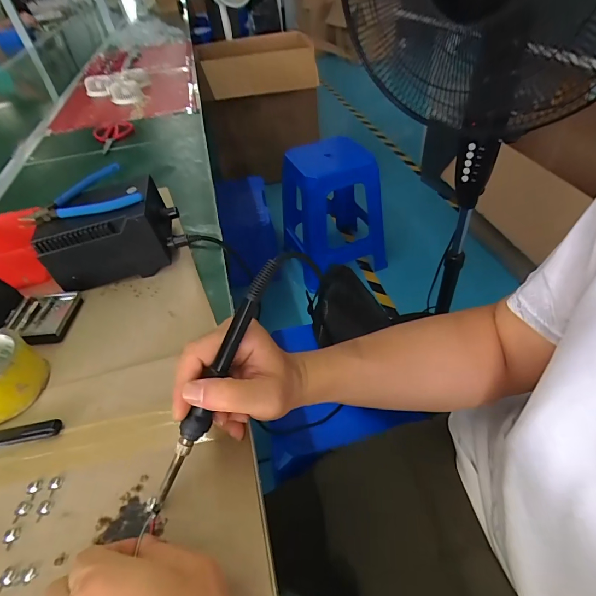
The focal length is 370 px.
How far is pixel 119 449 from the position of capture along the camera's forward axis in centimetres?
31.7

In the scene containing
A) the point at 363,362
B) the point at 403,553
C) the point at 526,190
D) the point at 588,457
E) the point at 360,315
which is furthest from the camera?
the point at 526,190

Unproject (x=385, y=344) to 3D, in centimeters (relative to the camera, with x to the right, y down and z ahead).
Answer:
(8.6, 4.5, 35.8)

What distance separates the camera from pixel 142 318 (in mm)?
433

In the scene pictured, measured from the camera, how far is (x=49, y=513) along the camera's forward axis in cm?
28.6

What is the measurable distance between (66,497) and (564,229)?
1539mm

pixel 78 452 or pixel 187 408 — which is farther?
pixel 78 452

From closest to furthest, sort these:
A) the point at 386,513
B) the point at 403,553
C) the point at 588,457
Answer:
the point at 588,457 → the point at 403,553 → the point at 386,513

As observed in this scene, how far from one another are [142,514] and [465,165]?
2.436 feet

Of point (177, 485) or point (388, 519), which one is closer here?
point (177, 485)

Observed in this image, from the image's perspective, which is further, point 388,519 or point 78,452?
point 388,519

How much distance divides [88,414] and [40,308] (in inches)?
7.14

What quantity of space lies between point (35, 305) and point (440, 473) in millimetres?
516

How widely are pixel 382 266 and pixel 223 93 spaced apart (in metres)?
1.48

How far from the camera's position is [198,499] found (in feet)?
0.95

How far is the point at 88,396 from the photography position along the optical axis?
0.36 meters

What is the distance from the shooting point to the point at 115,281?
0.48m

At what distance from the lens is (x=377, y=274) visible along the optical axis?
154.3cm

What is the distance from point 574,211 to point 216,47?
6.017ft

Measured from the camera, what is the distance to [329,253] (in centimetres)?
142.1

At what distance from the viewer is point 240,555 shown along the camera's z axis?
258 mm

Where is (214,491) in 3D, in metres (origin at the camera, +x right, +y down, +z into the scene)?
(-0.066, 0.154, 0.293)

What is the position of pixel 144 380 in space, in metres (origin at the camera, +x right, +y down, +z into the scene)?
(-0.153, 0.082, 0.365)
